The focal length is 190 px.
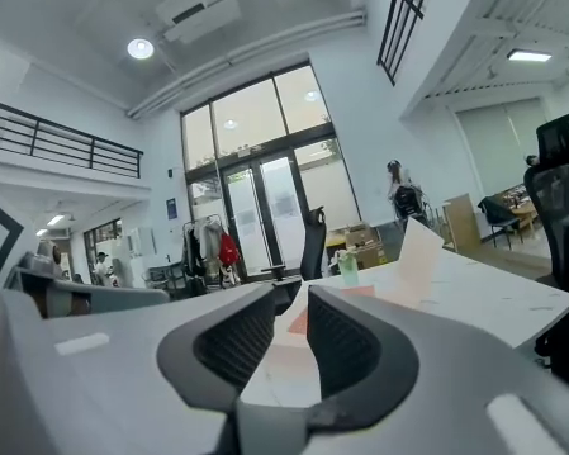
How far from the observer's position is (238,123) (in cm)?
366.3

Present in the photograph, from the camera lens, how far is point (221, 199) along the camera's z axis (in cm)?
384.8

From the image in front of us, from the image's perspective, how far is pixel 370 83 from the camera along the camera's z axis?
2.664 metres

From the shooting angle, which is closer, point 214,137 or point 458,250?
point 458,250

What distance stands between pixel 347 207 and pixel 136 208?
4930 millimetres

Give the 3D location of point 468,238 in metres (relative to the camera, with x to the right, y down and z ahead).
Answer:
(3.003, 0.324, 2.415)

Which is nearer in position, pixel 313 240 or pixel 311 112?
pixel 313 240

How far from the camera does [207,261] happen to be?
3613 mm

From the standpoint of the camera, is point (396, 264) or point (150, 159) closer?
point (396, 264)

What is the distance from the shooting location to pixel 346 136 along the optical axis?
2956 millimetres

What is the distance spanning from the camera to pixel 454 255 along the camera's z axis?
626 mm

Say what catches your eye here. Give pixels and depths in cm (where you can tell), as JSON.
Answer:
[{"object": "box", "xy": [292, 339]}, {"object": "small green cup", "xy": [349, 268], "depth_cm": 76.3}, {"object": "lid", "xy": [416, 257]}]

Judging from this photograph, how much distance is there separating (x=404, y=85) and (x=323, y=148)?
177.6 centimetres

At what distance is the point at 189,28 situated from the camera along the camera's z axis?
2166mm

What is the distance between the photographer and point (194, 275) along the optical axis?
140.62 inches

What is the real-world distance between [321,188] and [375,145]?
1.239 metres

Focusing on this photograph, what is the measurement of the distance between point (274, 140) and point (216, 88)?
1943 millimetres

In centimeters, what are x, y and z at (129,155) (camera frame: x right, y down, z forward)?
(-375.5, -157.2, 365.5)
